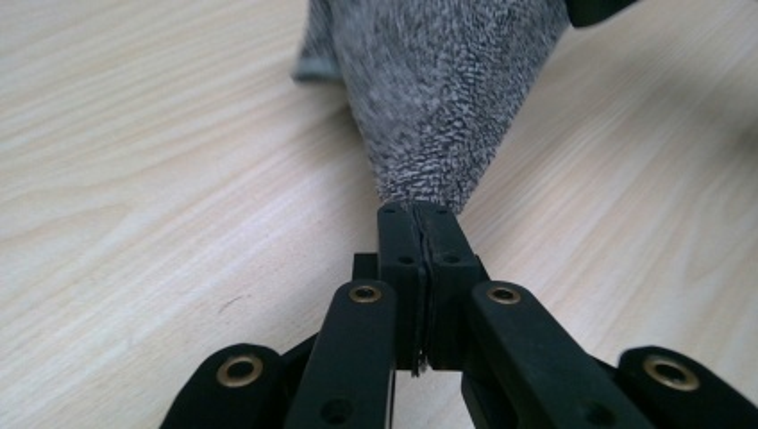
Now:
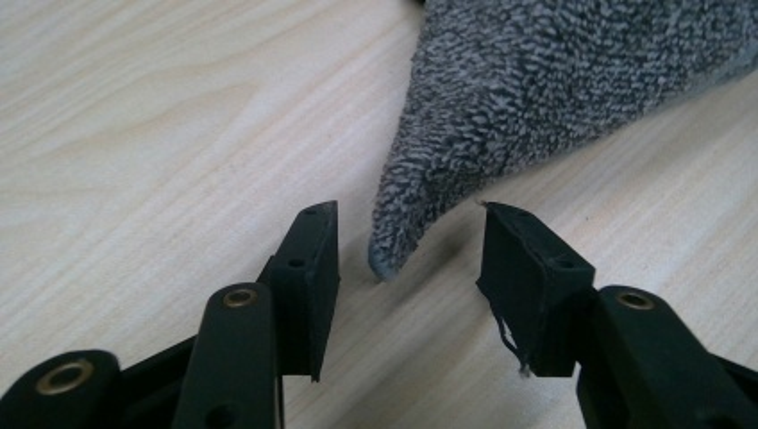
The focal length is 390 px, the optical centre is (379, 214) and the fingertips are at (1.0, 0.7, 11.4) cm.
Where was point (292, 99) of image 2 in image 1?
[163, 218]
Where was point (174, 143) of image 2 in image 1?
[38, 257]
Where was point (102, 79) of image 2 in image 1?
out of view
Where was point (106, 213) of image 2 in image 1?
out of view
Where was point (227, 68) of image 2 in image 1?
[107, 190]
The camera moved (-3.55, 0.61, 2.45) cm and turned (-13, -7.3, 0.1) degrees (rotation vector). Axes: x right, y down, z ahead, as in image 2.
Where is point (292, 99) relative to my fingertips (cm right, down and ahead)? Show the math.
In image 1: (163, 218)
Lens distortion: small
Without the rotation = (163, 218) rotated by (13, 7.3, -0.1) degrees = (220, 131)
Disparity in x = 220 - 292 = -72 px
Pixels from centre = 220 - 379 = -159 px
Depth = (focal length × move right - pixels from centre × move ahead) / disparity = (390 × (-3.55) - (-159) × 2.45) / (-72) = (-1384.5 - (-389.55)) / (-72) = -994.95 / (-72) = 13.8 cm
Right of the camera = (x - centre x) × depth / focal length = (292 - 379) × 13.8 / 390 = -3.1 cm
Down from the camera = (y - centre y) × depth / focal length = (99 - 214) × 13.8 / 390 = -4.1 cm
Offset = (right, down, depth) - fingertips = (-3.1, -4.1, 13.8) - (1.0, 0.7, 11.4) = (-4.1, -4.8, 2.4) cm
Would the fingertips close on that exact spot? no
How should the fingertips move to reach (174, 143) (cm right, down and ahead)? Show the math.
In image 1: (38, 257)
Lens distortion: small
Without the rotation = (38, 257) rotated by (13, 7.3, -0.1) degrees = (117, 169)
Disparity in x = 117 - 174 = -57 px
Pixels from centre = 117 - 379 = -262 px
Depth = (focal length × move right - pixels from centre × move ahead) / disparity = (390 × (-3.55) - (-262) × 2.45) / (-57) = (-1384.5 - (-641.9)) / (-57) = -742.6 / (-57) = 13.0 cm
Right of the camera = (x - centre x) × depth / focal length = (174 - 379) × 13.0 / 390 = -6.8 cm
Down from the camera = (y - centre y) × depth / focal length = (143 - 214) × 13.0 / 390 = -2.4 cm
Offset = (right, down, depth) - fingertips = (-6.8, -2.4, 13.0) - (1.0, 0.7, 11.4) = (-7.8, -3.1, 1.6) cm
Would the fingertips close on that exact spot? no
